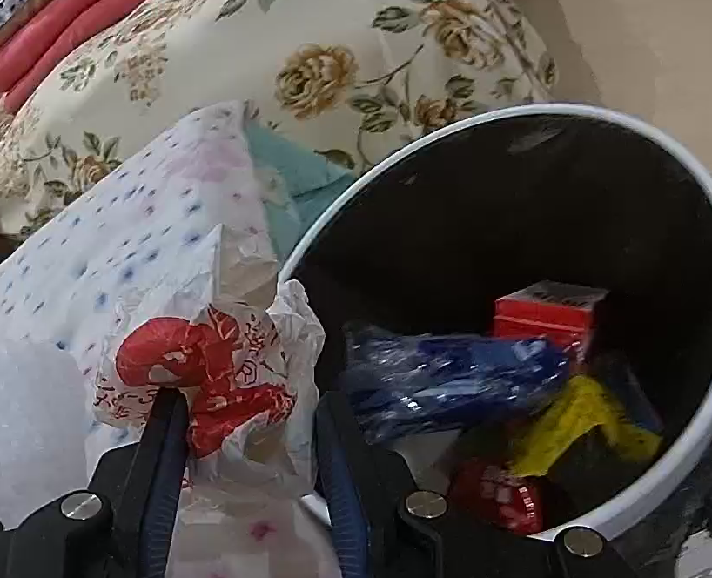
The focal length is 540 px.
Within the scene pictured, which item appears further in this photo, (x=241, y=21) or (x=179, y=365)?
(x=241, y=21)

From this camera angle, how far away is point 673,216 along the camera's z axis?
19.0 cm

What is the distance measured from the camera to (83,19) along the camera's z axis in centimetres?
113.3

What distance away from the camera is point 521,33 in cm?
79.1

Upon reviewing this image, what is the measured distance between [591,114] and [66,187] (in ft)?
4.06

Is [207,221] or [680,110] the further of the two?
[680,110]

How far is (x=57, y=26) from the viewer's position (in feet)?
3.70

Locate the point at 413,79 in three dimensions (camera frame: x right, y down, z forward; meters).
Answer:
(0.097, -0.317, 0.780)

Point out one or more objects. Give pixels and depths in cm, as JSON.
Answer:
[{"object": "crumpled white-and-red plastic bag", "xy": [227, 379], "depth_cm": 10.3}]

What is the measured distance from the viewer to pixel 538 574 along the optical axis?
71 mm

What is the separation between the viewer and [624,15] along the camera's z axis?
1.02 meters

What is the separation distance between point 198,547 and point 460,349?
126 millimetres

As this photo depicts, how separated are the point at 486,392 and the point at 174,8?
3.382 ft

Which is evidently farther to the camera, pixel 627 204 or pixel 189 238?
pixel 189 238

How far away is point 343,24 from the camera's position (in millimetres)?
757

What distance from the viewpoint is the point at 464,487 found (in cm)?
24.2

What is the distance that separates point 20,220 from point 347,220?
134.1 centimetres

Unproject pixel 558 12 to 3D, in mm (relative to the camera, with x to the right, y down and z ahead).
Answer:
(536, -664, 1144)
